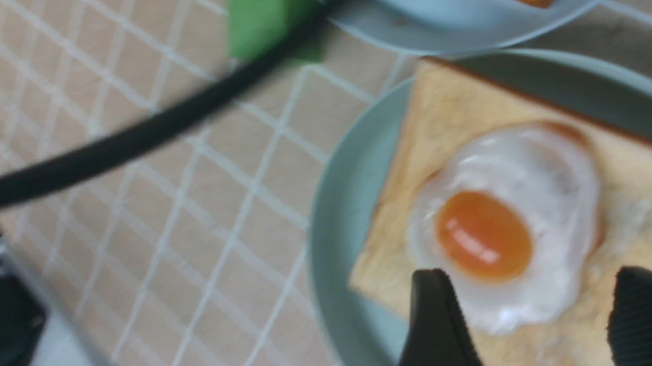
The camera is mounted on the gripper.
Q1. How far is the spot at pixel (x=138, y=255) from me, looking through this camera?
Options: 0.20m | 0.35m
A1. 0.35m

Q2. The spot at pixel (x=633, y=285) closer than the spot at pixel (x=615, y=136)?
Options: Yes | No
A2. Yes

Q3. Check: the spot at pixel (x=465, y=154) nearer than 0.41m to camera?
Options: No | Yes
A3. Yes

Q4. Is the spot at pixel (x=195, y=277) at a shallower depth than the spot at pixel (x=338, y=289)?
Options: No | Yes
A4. No

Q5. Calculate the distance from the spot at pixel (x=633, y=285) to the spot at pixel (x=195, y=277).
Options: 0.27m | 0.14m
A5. 0.27m

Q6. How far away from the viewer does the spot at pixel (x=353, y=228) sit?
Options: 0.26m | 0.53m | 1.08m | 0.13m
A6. 0.26m

